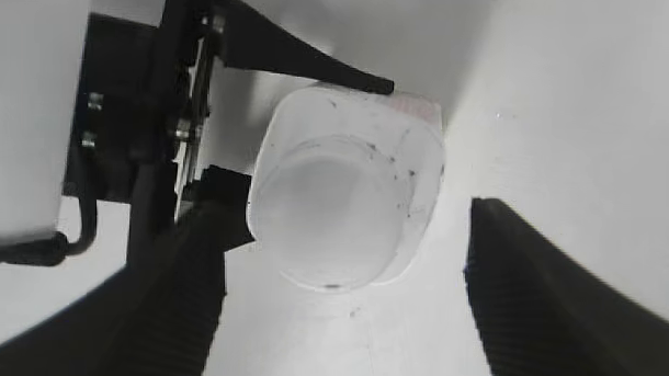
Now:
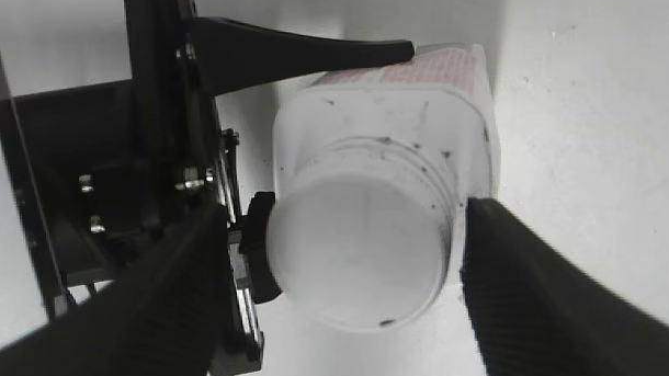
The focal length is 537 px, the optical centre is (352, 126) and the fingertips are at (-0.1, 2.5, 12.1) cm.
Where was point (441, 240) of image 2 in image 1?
[397, 234]
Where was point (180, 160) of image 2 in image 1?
[175, 110]
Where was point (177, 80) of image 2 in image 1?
[194, 43]
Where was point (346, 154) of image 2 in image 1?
[344, 145]
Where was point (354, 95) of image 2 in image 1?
[354, 105]
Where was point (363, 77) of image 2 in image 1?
[357, 95]
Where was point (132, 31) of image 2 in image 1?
out of view
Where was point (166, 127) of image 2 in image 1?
[173, 78]
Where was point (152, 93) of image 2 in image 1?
[172, 45]
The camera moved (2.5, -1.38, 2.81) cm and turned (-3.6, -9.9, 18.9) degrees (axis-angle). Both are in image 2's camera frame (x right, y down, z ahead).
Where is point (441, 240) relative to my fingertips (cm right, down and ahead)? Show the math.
In image 1: (397, 234)
Lens distortion: small
Corrected for the turn = (397, 234) rotated by (3.6, 9.9, -18.9) degrees = (519, 167)
Parallax in x = 519 - 441 = 78 px
Pixels from centre = 519 - 352 = 167 px
Depth = (focal length · move right - pixels from centre · move ahead) / parallax = (537 · 2.5 - 167 · 2.81) / 78 = (1342.5 - 469.27) / 78 = 873.23 / 78 = 11.2 cm
Right of the camera = (x - centre x) · depth / focal length = (441 - 352) · 11.2 / 537 = 1.9 cm
Down from the camera = (y - centre y) · depth / focal length = (240 - 126) · 11.2 / 537 = 2.4 cm
From the fingertips = (right, down, depth) - fingertips = (1.9, 2.4, 11.2) - (-0.1, 2.5, 12.1) = (2.0, -0.1, -0.9) cm
Would the fingertips close on that exact spot? yes
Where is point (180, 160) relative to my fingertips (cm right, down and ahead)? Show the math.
In image 1: (175, 110)
Lens distortion: small
Corrected for the turn = (175, 110) rotated by (3.6, 9.9, -18.9) degrees = (270, 119)
Parallax in x = 270 - 180 = 90 px
Pixels from centre = 270 - 352 = -82 px
Depth = (focal length · move right - pixels from centre · move ahead) / parallax = (537 · 2.5 - (-82) · 2.81) / 90 = (1342.5 - (-230.42)) / 90 = 1572.92 / 90 = 17.5 cm
Right of the camera = (x - centre x) · depth / focal length = (180 - 352) · 17.5 / 537 = -5.6 cm
Down from the camera = (y - centre y) · depth / focal length = (160 - 126) · 17.5 / 537 = 1.1 cm
From the fingertips = (right, down, depth) - fingertips = (-5.6, 1.1, 17.5) - (-0.1, 2.5, 12.1) = (-5.5, -1.4, 5.4) cm
Would the fingertips close on that exact spot? no
